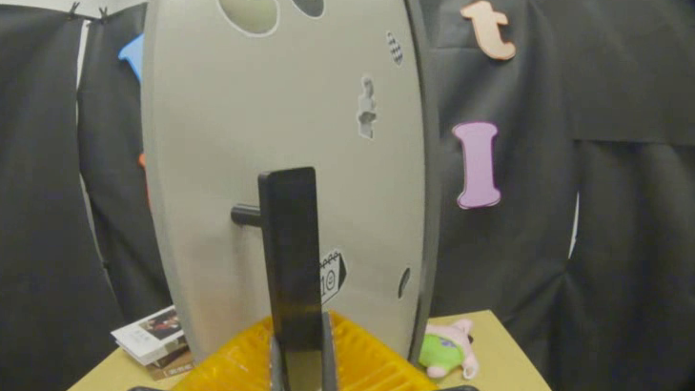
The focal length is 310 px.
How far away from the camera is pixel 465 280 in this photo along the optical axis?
1.445 metres

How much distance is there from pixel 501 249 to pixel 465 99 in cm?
83.7

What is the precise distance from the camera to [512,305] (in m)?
1.454

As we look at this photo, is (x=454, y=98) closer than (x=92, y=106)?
No

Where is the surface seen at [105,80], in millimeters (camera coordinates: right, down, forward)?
(-959, -561, 909)

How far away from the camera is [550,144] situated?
1.335 meters

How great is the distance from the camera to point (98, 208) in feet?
3.155

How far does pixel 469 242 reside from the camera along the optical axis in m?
1.419

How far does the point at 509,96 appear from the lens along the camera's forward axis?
1299 millimetres

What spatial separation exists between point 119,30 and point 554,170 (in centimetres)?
217.9

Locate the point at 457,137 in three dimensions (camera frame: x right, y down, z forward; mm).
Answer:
(505, -299, 1347)

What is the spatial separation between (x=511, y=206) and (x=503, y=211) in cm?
5.0

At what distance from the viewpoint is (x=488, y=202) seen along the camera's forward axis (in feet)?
4.536

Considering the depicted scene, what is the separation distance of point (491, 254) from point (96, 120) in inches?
75.00

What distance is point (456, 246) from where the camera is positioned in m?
1.423

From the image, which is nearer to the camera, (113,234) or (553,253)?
(113,234)
